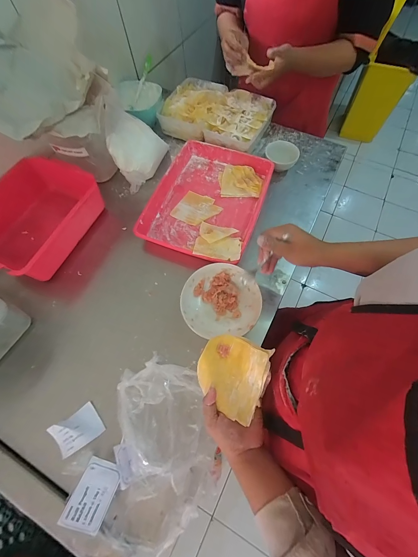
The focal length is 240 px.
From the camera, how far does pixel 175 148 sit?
30.16 inches

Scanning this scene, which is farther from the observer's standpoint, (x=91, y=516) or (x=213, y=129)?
(x=213, y=129)

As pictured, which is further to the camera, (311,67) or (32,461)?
(311,67)

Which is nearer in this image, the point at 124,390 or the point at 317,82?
the point at 124,390

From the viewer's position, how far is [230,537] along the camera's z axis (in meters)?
1.046

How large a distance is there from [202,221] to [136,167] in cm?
24.7

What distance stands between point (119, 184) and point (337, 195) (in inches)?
61.91

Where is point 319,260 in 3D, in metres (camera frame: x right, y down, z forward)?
(0.191, -0.033, 0.410)

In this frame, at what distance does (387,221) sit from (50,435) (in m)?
1.988

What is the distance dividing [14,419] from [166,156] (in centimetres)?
75.0

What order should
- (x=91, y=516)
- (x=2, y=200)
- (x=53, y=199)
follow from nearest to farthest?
1. (x=91, y=516)
2. (x=2, y=200)
3. (x=53, y=199)

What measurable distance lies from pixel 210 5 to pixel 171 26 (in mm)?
161

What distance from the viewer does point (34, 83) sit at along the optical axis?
507 mm

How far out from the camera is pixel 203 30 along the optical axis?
91.8 centimetres

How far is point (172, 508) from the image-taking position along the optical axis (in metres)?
0.426

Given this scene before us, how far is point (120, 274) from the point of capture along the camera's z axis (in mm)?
603

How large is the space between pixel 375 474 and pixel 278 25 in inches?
42.95

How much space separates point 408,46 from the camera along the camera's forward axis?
145.6cm

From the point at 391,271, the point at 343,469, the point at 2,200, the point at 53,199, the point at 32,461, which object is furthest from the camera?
the point at 53,199

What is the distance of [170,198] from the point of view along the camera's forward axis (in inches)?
27.17

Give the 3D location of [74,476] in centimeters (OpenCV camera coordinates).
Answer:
(-22.9, 33.8, 44.1)

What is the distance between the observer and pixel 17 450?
469mm

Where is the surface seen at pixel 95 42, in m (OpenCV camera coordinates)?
(-0.355, -0.747, 0.744)
